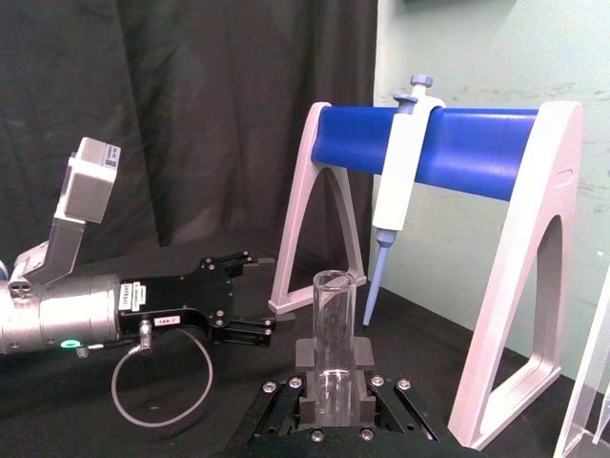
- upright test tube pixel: column 333, row 316
